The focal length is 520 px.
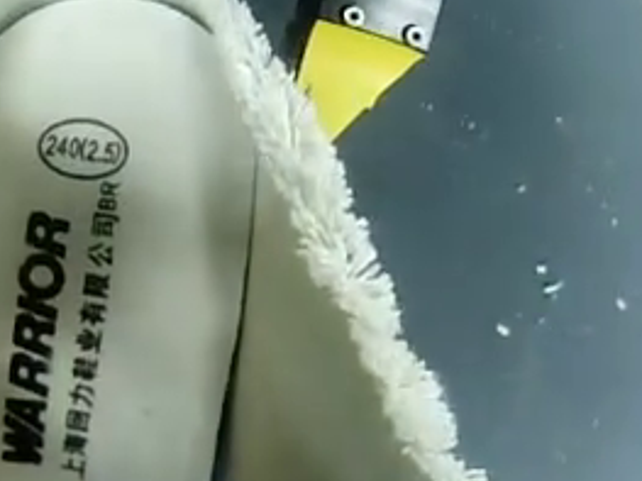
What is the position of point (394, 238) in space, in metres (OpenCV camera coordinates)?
(0.020, -0.001, 0.142)

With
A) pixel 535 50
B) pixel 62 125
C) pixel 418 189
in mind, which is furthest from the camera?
pixel 535 50

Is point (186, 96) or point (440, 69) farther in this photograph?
point (440, 69)

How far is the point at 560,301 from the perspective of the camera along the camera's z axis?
0.163 meters

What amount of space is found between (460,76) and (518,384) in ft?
0.316

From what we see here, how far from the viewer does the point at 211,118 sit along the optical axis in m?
0.098

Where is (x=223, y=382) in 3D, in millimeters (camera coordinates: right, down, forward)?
(-19, 28, 97)

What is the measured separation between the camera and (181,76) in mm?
97

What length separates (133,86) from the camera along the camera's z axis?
0.311 feet

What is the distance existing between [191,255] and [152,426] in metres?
0.034

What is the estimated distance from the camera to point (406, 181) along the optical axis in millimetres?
145

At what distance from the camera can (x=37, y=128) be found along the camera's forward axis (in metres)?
0.088

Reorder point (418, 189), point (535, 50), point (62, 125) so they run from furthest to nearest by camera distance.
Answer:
point (535, 50), point (418, 189), point (62, 125)

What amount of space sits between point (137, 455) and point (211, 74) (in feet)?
0.254

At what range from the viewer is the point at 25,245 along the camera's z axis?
8.6cm

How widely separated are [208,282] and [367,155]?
0.213ft

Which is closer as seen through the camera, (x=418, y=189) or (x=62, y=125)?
(x=62, y=125)

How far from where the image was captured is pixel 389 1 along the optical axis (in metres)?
0.087

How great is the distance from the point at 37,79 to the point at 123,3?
0.078 ft

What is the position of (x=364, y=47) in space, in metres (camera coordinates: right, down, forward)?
(0.010, -0.035, 0.089)

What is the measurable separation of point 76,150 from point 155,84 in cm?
2.0

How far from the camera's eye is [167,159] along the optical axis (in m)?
0.096

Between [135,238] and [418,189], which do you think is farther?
[418,189]
